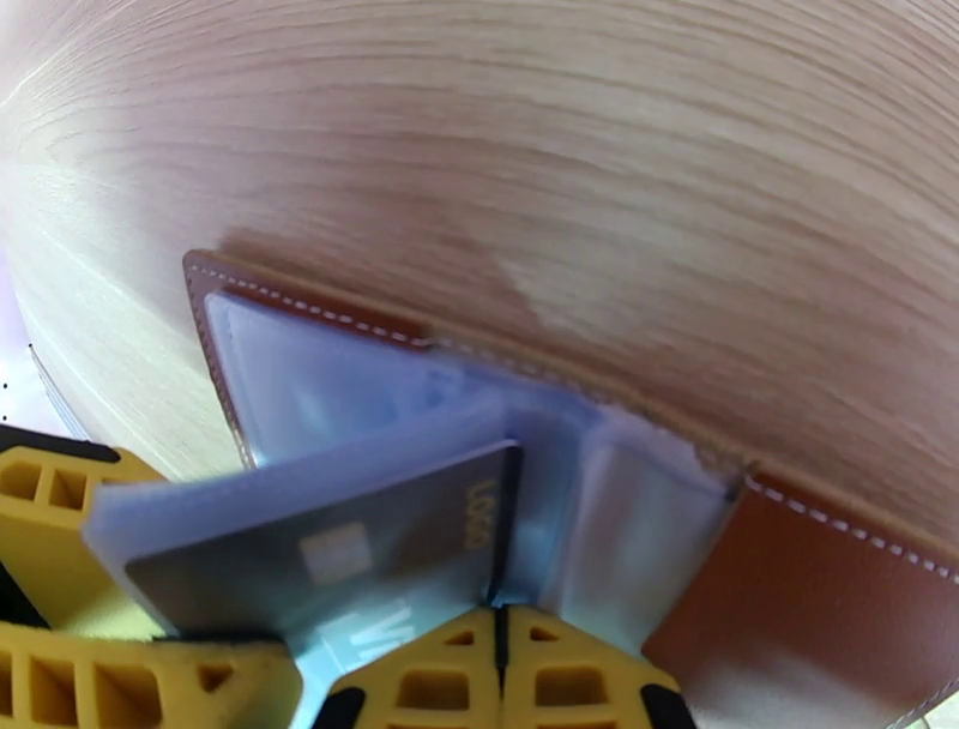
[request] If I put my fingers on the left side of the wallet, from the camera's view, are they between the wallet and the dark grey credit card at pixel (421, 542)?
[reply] Yes.
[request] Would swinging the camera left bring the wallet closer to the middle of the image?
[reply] No.
